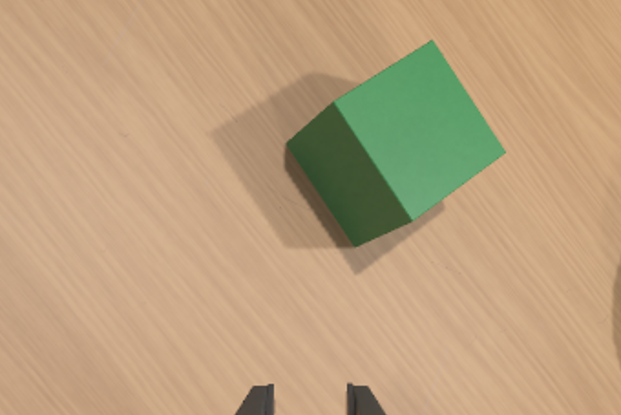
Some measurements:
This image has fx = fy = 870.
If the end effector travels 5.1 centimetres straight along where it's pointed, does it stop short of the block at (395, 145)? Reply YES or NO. YES
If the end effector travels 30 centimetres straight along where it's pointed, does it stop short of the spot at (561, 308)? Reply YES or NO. NO
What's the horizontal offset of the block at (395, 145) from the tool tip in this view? right: 27 millimetres
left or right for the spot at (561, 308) right
